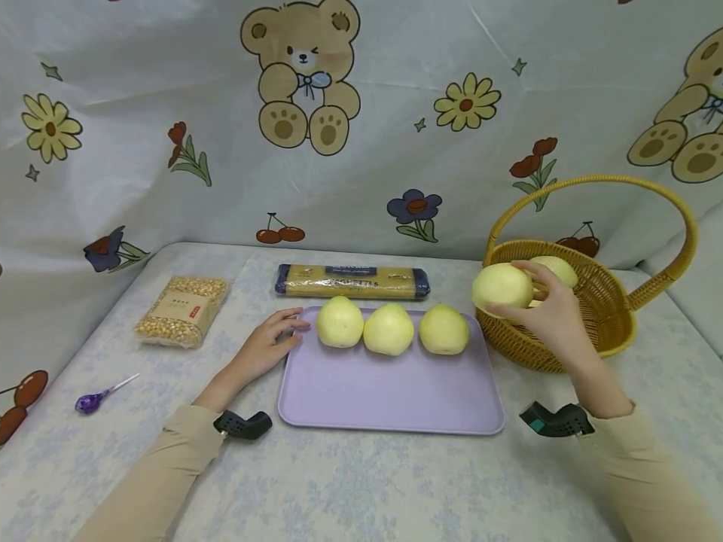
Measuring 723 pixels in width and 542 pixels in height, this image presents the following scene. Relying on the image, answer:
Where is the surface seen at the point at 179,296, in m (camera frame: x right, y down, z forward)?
(-0.289, 0.045, 0.561)

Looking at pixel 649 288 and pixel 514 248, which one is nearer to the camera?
pixel 649 288

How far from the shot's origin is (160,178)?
0.57 meters

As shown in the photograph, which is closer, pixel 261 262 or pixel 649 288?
pixel 649 288

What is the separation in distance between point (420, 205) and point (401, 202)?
36 mm

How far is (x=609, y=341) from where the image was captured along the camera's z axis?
1.765ft

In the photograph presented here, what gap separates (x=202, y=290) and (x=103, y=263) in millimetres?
150

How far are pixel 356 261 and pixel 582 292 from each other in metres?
0.42

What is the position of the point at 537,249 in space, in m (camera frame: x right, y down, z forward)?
(0.326, -0.043, 0.656)

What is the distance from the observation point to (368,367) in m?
0.53

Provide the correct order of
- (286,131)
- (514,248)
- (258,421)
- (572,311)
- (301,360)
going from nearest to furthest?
(572,311) < (258,421) < (301,360) < (286,131) < (514,248)

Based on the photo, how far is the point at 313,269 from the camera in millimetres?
645

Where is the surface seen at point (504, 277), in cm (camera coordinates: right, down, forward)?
(17.5, 0.8, 43.6)

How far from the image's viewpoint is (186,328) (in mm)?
524

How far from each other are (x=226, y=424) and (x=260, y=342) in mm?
124

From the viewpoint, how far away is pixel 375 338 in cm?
51.9

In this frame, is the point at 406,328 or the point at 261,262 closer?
the point at 406,328

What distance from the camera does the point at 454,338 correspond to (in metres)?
0.51

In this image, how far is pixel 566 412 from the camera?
37.1 centimetres

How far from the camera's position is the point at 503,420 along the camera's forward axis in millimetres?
470

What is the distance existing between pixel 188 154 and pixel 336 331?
42.7cm

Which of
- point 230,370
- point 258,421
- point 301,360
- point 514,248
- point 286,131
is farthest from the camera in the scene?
point 514,248

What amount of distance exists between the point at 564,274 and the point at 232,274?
1.927 ft
